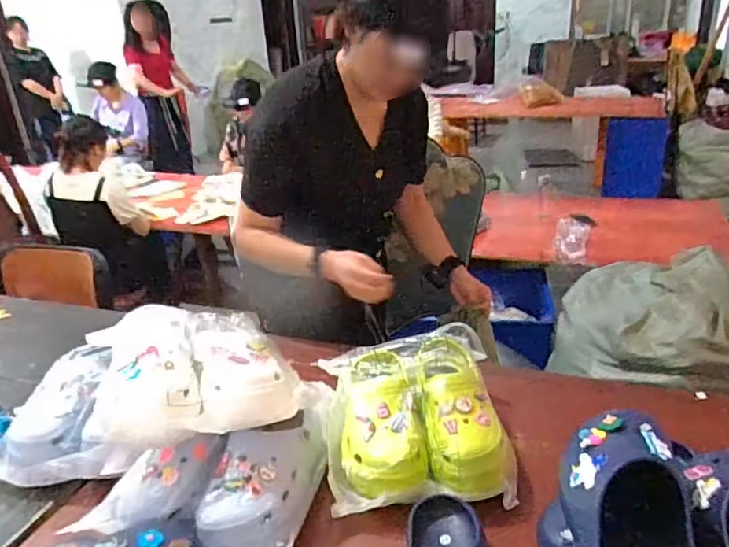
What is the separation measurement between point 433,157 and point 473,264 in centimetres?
83.8

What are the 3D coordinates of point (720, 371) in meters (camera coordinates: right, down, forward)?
(0.839, 0.230, 1.319)

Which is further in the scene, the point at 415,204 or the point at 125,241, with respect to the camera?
the point at 125,241

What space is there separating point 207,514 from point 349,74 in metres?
0.795

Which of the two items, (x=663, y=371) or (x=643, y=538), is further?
(x=663, y=371)

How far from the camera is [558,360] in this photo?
64.98 inches

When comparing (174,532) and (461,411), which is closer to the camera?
(174,532)

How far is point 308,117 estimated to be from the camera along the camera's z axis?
3.699 ft

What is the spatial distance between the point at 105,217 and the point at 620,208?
2155mm

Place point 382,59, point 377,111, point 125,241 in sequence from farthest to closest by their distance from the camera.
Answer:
point 125,241
point 377,111
point 382,59

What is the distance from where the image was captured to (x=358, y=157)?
1191mm

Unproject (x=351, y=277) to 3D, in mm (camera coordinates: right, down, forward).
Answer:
(-22, 7, 992)

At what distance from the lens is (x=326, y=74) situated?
3.604 ft

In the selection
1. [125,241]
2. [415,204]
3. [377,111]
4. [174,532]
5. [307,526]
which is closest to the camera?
[174,532]

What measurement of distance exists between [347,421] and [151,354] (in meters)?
0.281

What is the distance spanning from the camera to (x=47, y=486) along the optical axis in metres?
0.828

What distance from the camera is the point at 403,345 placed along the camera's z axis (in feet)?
2.929

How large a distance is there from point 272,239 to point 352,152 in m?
0.253

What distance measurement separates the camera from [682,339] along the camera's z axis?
4.647 ft

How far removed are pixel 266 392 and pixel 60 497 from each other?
13.45 inches

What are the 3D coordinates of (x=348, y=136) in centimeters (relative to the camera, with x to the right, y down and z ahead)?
(-3.1, -27.6, 116.9)

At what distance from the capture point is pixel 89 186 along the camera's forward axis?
2.425 meters

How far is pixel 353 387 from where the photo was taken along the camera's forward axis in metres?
0.870
